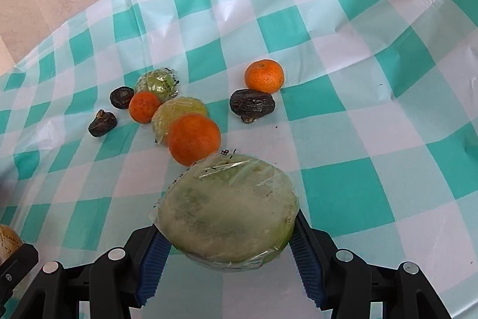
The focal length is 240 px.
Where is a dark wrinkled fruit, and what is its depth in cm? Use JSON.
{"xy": [251, 104], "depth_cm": 20.7}
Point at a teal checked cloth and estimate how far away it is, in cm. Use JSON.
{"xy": [400, 129], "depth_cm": 16.8}
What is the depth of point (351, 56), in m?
0.22
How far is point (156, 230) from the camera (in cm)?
9.3
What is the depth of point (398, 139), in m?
0.16
